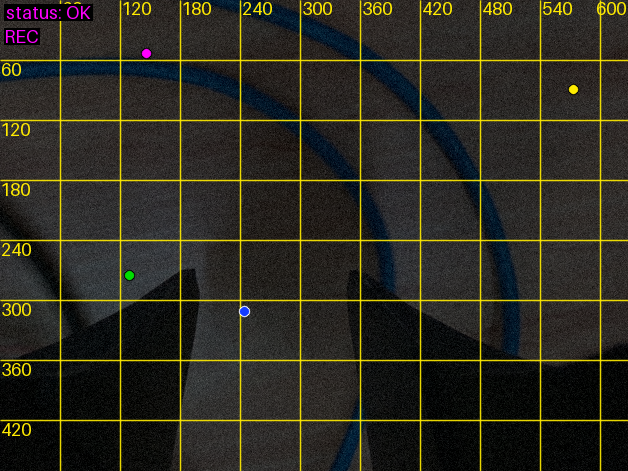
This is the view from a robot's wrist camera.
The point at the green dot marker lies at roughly 16 centimeters from the camera.
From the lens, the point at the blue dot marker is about 17 centimeters away.
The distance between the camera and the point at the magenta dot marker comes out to 14 centimeters.
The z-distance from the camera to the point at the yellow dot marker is 15 centimeters.
